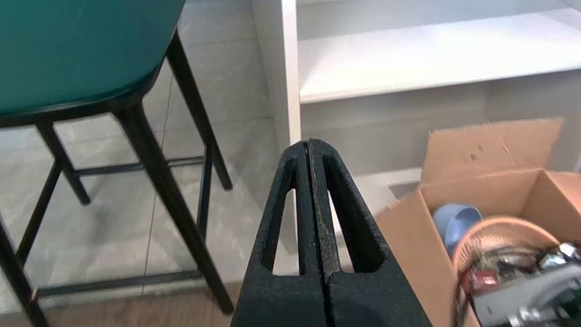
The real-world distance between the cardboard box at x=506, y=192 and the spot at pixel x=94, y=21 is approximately 0.783 meters.
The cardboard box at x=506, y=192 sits 0.819 meters from the camera.
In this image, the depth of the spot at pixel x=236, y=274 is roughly 0.914 meters.
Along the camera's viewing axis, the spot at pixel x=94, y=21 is 0.409 meters out.
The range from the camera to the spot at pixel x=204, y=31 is 1.843 meters.
